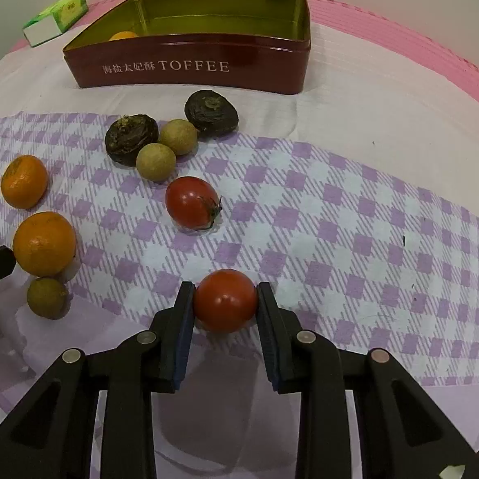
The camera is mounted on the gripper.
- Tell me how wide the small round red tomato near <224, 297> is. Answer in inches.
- About 1.1in.
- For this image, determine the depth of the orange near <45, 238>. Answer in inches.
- Around 4.5in.
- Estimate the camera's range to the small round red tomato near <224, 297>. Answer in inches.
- Approximately 4.0in.
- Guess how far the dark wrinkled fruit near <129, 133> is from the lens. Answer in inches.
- Depth: 5.8in.
